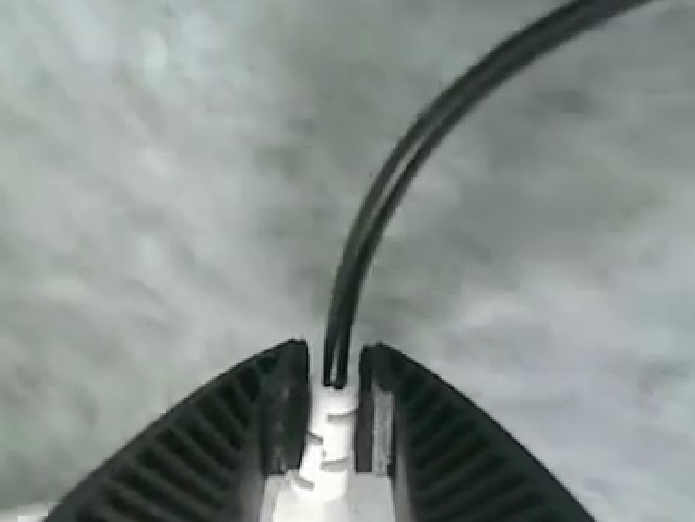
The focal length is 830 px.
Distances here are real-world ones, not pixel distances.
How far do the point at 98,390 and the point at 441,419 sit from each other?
0.199ft

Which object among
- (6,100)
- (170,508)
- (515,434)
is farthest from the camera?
(515,434)

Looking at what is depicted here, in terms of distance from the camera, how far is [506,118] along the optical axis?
0.112 meters

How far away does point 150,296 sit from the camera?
0.130 m

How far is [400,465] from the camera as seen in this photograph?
4.17 inches

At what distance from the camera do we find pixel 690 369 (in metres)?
0.131

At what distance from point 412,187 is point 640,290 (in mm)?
39

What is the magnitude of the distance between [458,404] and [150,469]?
0.132 ft

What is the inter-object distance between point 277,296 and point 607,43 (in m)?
0.060

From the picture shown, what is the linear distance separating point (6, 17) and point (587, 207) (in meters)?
0.083

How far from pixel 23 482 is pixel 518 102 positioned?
0.352ft

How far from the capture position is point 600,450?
5.53 inches

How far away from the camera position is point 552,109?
111mm

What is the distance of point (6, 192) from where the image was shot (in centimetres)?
12.3

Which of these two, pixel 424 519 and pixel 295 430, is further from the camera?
pixel 295 430

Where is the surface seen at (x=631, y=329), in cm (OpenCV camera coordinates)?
(4.4, 1.1, 12.8)

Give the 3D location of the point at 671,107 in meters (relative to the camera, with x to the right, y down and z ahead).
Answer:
(0.044, -0.021, 0.110)

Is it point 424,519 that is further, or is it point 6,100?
point 6,100

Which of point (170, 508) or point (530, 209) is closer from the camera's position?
point (170, 508)

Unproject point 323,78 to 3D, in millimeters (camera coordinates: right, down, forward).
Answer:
(-3, -25, 112)

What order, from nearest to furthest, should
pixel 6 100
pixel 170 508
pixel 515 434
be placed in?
pixel 170 508
pixel 6 100
pixel 515 434

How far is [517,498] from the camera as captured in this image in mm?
95

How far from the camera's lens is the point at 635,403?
0.135 m
